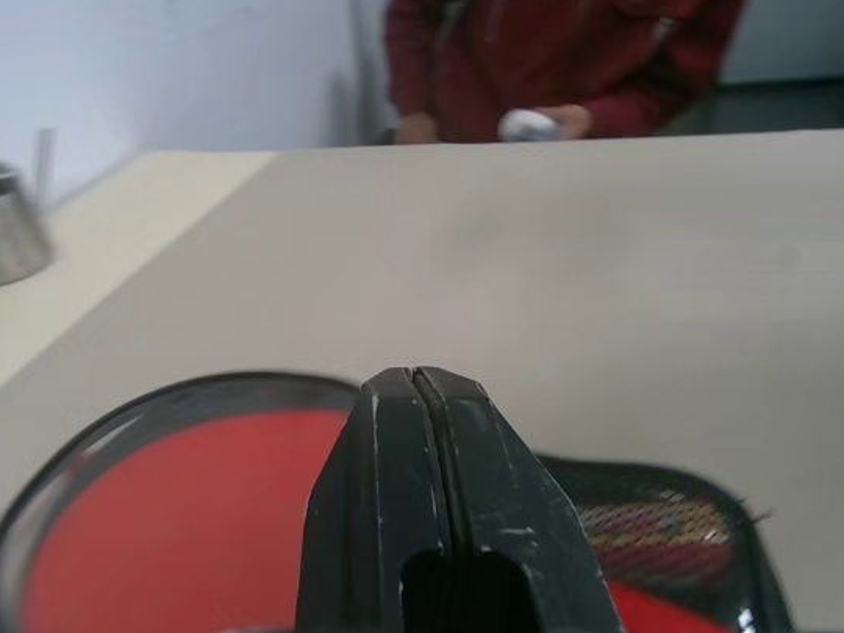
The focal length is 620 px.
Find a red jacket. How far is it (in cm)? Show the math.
Pixel: (618, 35)
Edge pixels: (388, 49), (724, 49)
Size in pixels = 724 - 388 = 336 px
Physical size ~ 47.3 cm
Depth = focal length * physical size / size in pixels = 620 * 47.3 / 336 = 87.3 cm
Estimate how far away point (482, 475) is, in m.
0.068
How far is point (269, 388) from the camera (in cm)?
33.0
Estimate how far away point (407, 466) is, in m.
0.068
